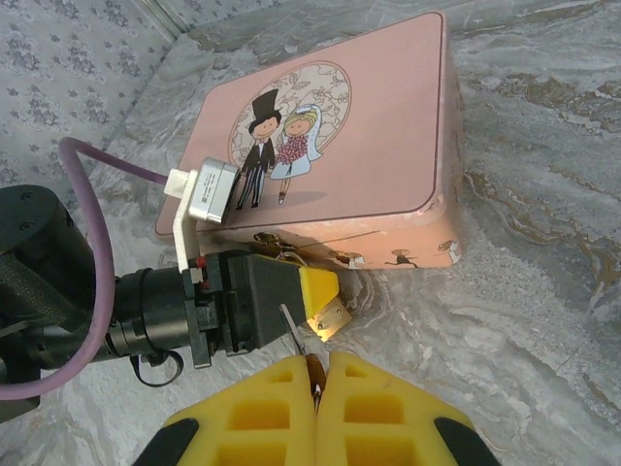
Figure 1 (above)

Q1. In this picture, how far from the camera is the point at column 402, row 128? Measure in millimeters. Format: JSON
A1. {"value_mm": 240}

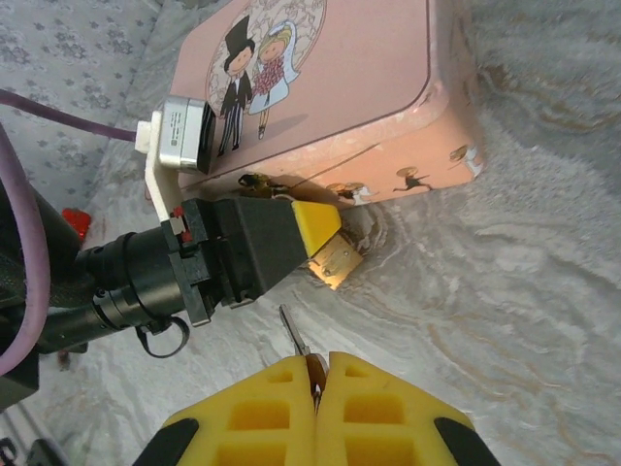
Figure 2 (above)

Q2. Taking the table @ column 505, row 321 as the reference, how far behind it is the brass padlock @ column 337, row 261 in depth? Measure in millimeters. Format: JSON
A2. {"value_mm": 39}

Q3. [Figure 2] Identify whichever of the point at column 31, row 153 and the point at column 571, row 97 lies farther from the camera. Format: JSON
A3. {"value": "point at column 31, row 153"}

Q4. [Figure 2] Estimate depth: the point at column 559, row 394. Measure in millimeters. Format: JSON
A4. {"value_mm": 172}

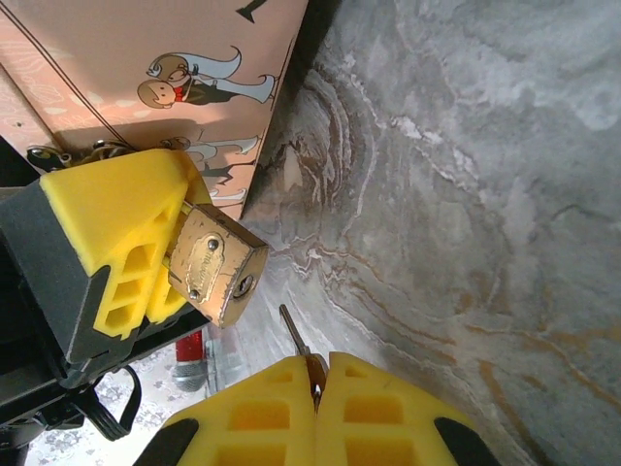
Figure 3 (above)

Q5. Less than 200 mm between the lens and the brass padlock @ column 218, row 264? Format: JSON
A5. {"value": true}

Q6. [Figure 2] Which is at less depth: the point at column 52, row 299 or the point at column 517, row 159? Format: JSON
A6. {"value": "point at column 52, row 299"}

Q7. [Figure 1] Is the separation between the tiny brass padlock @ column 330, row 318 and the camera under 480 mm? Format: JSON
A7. {"value": true}

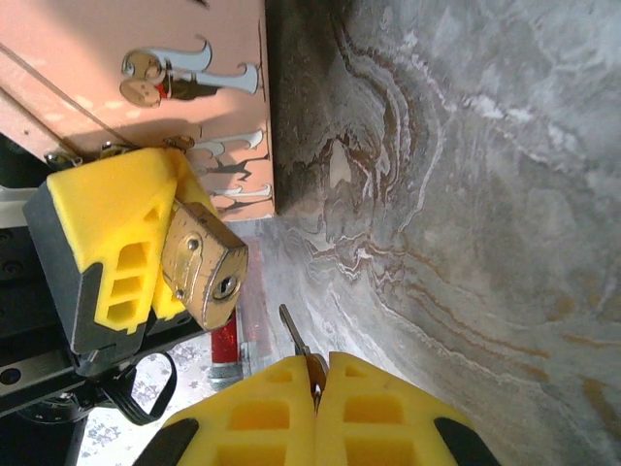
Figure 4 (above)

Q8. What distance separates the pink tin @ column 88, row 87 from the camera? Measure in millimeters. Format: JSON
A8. {"value_mm": 94}

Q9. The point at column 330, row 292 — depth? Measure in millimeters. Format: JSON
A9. {"value_mm": 162}

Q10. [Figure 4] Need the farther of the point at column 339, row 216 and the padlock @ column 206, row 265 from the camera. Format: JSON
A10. {"value": "point at column 339, row 216"}

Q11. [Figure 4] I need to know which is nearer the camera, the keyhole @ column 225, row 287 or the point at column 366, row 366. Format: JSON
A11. {"value": "point at column 366, row 366"}

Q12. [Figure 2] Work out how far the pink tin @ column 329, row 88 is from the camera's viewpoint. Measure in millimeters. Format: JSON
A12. {"value_mm": 203}

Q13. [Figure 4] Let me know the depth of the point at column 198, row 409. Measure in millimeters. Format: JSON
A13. {"value_mm": 68}

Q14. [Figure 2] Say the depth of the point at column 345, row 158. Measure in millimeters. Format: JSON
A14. {"value_mm": 206}

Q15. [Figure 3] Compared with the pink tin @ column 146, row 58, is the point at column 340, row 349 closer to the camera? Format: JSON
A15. {"value": false}

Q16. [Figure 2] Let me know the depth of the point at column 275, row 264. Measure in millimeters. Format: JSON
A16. {"value_mm": 206}

